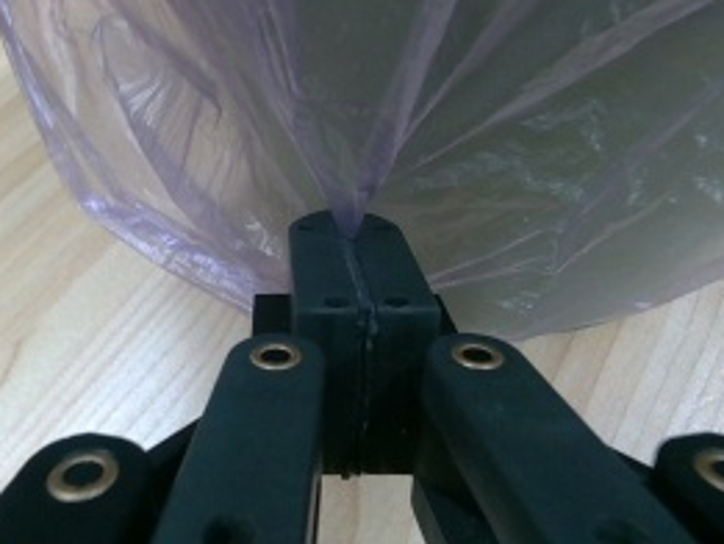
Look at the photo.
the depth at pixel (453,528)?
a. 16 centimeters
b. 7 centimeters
b
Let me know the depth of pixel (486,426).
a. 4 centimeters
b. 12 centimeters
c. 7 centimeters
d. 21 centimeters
c
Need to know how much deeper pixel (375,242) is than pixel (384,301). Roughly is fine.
2 centimeters.
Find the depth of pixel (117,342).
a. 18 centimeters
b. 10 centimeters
a
